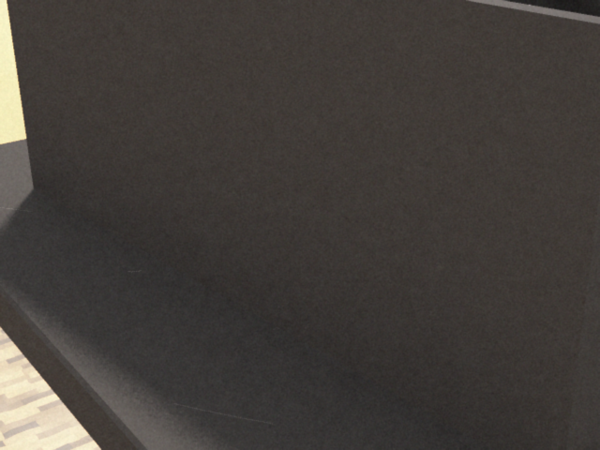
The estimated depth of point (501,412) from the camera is 0.357 metres.
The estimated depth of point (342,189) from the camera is 0.387 metres.
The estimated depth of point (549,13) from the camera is 0.292 metres.
